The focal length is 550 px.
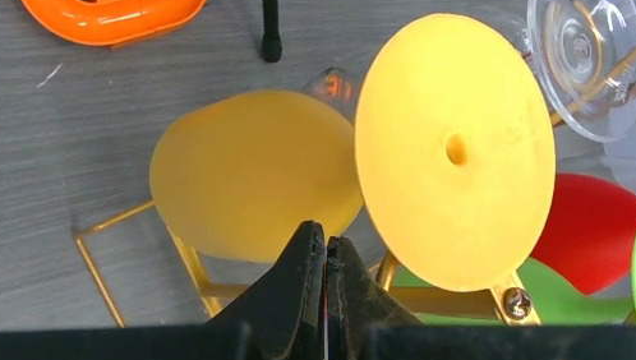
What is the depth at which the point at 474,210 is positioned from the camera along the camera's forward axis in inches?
5.82

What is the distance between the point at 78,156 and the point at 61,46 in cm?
8.4

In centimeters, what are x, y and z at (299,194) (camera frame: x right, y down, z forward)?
(-0.6, 0.5, 19.2)

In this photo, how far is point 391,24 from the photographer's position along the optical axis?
0.586 m

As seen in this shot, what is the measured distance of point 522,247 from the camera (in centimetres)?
15.4

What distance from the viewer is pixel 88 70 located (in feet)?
1.402

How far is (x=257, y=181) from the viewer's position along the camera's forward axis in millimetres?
201

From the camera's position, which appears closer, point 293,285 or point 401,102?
point 293,285

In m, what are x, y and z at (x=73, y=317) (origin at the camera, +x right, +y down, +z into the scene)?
(-0.175, 0.099, 0.402)

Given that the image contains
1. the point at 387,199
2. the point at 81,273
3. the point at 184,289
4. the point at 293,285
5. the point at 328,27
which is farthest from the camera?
the point at 328,27

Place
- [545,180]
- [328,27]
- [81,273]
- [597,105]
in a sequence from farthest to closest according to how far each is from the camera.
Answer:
[328,27] → [81,273] → [597,105] → [545,180]

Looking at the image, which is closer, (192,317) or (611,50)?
(611,50)

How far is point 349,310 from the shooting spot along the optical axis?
90 mm

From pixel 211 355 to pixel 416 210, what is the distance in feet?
0.359

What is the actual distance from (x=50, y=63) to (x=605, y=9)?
1.233ft

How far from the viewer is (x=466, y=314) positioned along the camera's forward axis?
0.173 m

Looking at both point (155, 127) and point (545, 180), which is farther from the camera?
point (155, 127)

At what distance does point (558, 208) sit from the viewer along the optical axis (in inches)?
11.95

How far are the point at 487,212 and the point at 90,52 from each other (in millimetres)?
372

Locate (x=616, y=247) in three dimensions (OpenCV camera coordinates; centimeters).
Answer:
(15.3, 3.4, 27.6)

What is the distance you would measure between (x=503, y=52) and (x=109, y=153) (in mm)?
344

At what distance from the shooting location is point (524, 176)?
0.159 m
